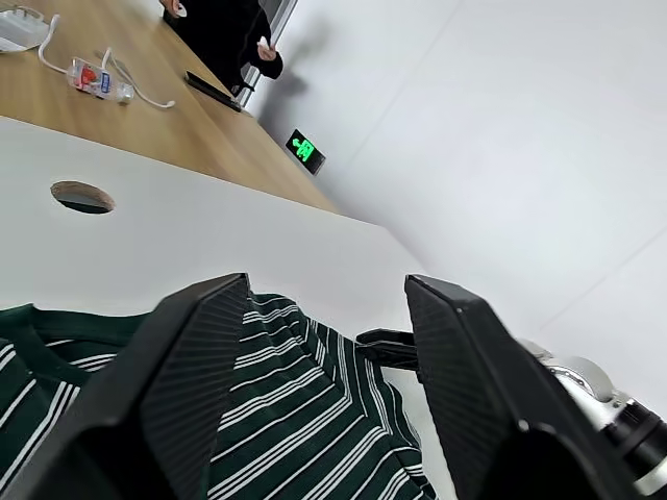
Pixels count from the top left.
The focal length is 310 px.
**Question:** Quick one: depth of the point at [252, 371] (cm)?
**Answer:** 25.6 cm

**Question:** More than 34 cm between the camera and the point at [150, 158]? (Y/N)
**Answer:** Y

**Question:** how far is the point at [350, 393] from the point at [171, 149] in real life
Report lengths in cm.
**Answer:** 44.8 cm

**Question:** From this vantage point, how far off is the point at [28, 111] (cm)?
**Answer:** 34.7 cm

